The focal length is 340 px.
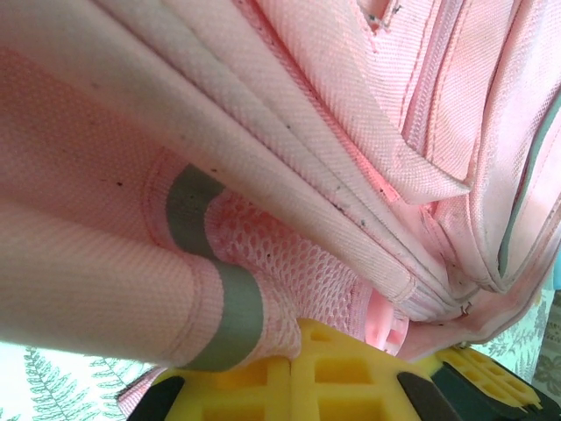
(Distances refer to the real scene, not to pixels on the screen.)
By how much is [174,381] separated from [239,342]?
0.057 ft

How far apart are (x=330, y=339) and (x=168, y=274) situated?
43 mm

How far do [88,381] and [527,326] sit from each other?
60.3 cm

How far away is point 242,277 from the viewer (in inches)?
2.40

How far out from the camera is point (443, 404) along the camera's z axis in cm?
5.5

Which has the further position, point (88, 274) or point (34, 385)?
point (34, 385)

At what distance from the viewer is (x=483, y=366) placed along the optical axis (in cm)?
19.5

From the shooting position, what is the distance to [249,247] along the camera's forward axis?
0.295 feet

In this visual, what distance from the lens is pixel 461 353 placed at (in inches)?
7.99

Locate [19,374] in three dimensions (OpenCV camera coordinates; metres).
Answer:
(-0.095, 0.059, 0.122)

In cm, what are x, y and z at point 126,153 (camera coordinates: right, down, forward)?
(-3.5, -1.3, 7.7)

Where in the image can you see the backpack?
(263, 132)

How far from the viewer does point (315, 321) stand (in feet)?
0.288

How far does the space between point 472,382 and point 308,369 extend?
0.501 ft

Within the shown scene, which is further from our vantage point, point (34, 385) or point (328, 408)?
point (34, 385)

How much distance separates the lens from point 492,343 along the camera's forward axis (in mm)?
427

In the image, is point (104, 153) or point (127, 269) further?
point (104, 153)

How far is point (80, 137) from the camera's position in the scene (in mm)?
73
